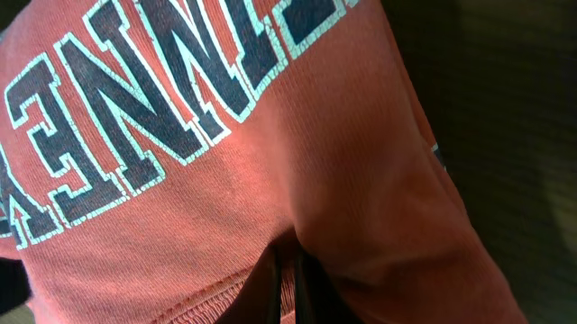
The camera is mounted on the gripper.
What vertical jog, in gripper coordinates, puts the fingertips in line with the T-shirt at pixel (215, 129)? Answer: Shift 45 mm up.
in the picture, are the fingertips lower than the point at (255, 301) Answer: No.
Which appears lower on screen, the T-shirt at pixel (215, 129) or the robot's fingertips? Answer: In the frame, the robot's fingertips appear lower than the T-shirt at pixel (215, 129).
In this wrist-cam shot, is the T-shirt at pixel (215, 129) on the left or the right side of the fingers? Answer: Easy: left.
